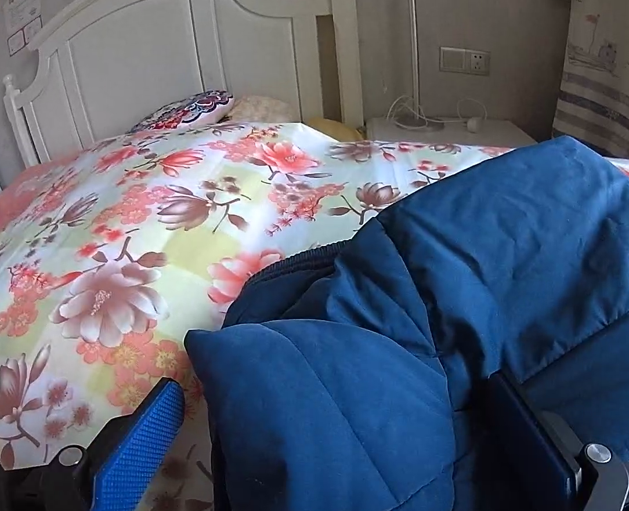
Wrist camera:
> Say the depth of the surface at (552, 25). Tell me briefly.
819 mm or so.
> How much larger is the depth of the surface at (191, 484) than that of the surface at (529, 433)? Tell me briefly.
Roughly 78 mm.
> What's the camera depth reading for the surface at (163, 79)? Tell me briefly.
Depth: 1068 mm.
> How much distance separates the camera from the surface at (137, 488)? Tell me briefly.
The camera is 72 mm from the surface at (137, 488).
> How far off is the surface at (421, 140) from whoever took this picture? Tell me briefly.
That's 911 mm.
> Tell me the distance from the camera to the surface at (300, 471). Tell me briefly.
It's roughly 72 mm from the lens.
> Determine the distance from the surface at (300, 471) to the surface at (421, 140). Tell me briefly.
Estimated: 961 mm.
